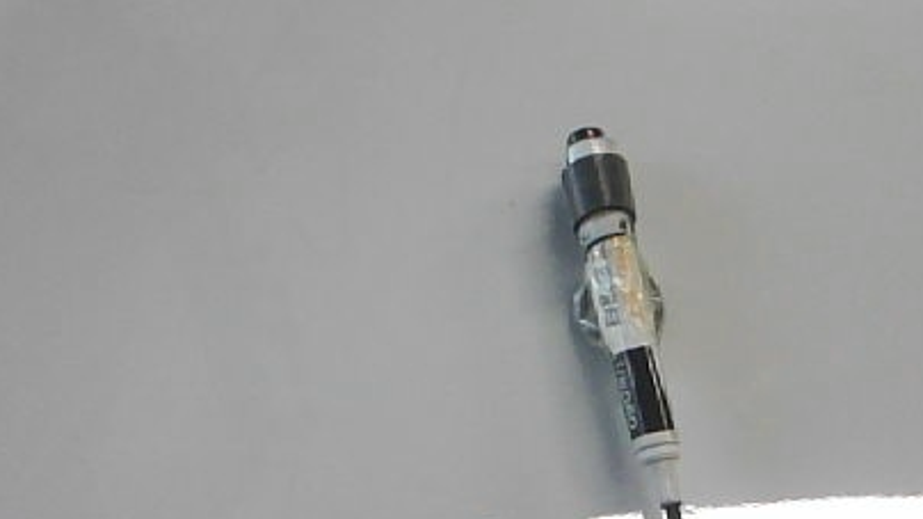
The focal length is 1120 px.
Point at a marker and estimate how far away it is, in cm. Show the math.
Location: (617, 300)
Opposite edges: (596, 129), (638, 460)
Apparent size = √((638 - 596)² + (460 - 129)²) = 334 px
Real size ≈ 11.2 cm
Depth = focal length · real size / apparent size = 1120 · 11.2 / 334 = 37.6 cm
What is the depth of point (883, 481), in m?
0.369
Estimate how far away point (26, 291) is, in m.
0.405
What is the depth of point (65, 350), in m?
0.399
